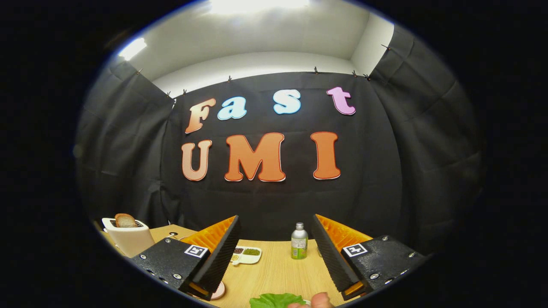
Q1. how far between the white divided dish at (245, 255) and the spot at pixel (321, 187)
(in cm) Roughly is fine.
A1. About 56 centimetres

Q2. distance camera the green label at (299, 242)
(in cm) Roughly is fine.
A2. About 39 centimetres

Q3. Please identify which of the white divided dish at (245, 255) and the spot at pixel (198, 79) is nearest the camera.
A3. The white divided dish at (245, 255)

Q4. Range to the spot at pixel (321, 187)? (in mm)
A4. About 749 millimetres

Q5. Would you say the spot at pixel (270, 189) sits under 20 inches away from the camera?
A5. No

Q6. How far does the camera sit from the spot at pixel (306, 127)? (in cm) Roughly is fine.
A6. About 86 centimetres

